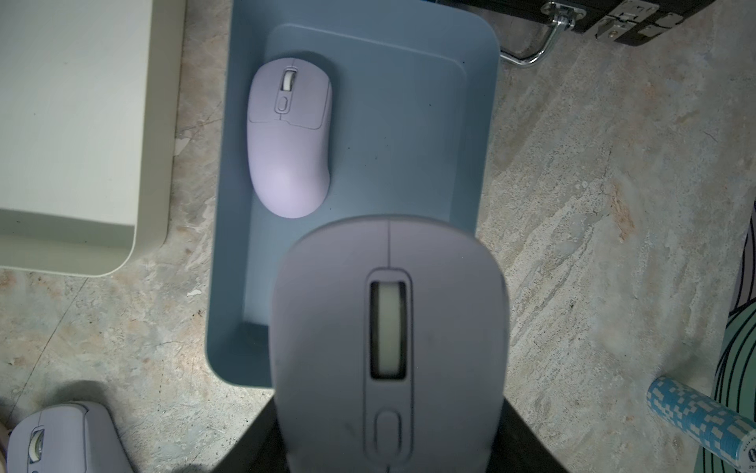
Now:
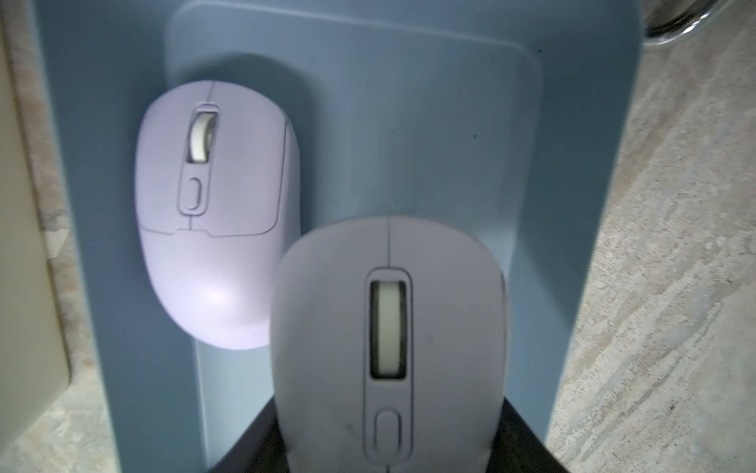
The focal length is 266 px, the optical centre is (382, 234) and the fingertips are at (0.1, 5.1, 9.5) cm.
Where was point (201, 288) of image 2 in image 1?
[275, 161]
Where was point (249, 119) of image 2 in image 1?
[311, 76]
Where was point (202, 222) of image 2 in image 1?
[286, 117]
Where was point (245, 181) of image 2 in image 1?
[308, 102]
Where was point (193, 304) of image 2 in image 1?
[268, 174]
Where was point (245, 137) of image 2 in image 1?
[310, 83]
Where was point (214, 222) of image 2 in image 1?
[292, 117]
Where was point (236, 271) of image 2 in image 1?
[295, 154]
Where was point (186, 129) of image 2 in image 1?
[281, 76]
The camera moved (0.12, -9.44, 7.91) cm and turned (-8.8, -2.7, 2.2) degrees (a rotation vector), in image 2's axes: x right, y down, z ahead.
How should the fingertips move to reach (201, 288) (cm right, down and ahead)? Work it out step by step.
Match in image 1: (275, 161)
Lens distortion: small, but non-square pixels can throw off triangulation
Estimated depth ≈ 9.9 cm
Right of the camera = (x - centre x) · depth / focal length = (201 - 382) · 9.9 / 266 = -6.7 cm
Down from the camera = (y - centre y) · depth / focal length = (288 - 234) · 9.9 / 266 = 2.0 cm
Offset = (right, down, depth) - fingertips = (-6.7, 2.0, 9.9) - (0.1, 5.1, 9.5) = (-6.8, -3.1, 0.4) cm
Between the fingers? no
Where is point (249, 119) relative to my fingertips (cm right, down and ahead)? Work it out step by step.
Match in image 1: (311, 76)
Lens distortion: small, but non-square pixels can throw off triangulation
Estimated depth ≈ 9.4 cm
Right of the camera ≈ -4.7 cm
Down from the camera ≈ -3.8 cm
Offset = (right, down, depth) - fingertips = (-4.7, -3.8, 9.4) - (0.1, 5.1, 9.5) = (-4.8, -8.9, -0.1) cm
Between the fingers? no
